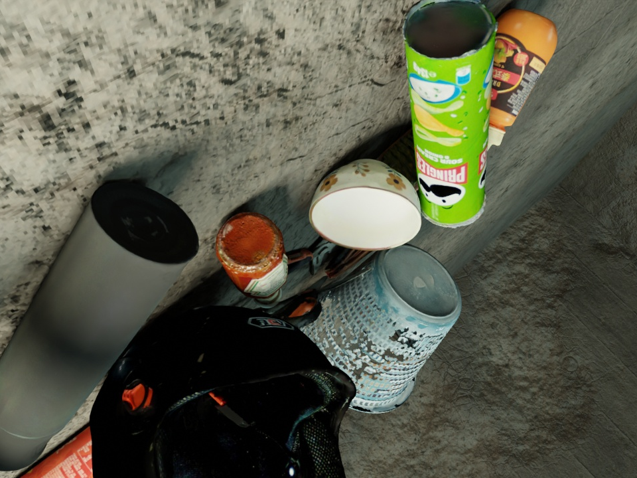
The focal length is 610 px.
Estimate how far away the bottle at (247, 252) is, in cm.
60.6
